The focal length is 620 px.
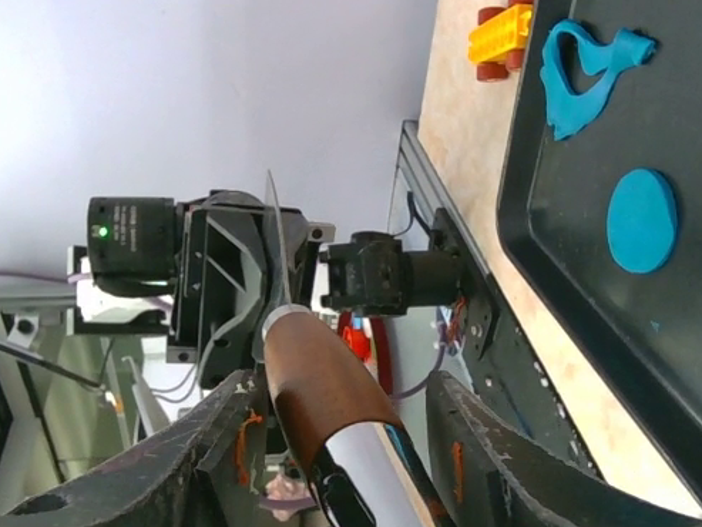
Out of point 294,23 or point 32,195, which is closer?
point 294,23

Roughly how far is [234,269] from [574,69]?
30.7cm

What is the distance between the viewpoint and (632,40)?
1.237ft

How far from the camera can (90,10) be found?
748 millimetres

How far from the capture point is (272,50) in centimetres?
81.1

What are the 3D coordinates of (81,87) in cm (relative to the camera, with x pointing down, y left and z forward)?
(-22.4, 34.4, 80.0)

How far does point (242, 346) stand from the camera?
311mm

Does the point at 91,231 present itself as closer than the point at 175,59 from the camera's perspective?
Yes

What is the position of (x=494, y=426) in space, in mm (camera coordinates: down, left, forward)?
(28, -24, 103)

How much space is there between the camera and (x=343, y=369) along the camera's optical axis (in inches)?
5.33

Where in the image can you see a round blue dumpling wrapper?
[641,220]

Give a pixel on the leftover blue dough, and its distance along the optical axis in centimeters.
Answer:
[583,69], 44.2 centimeters

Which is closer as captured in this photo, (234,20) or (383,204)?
(234,20)

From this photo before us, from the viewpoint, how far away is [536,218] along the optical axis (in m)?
0.523

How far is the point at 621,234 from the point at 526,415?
213 millimetres

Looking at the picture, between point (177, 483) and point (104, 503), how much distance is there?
0.038 ft

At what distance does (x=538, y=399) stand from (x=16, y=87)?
2.371ft

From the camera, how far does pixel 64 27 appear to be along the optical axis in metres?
0.755

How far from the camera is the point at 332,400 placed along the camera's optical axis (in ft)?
0.407
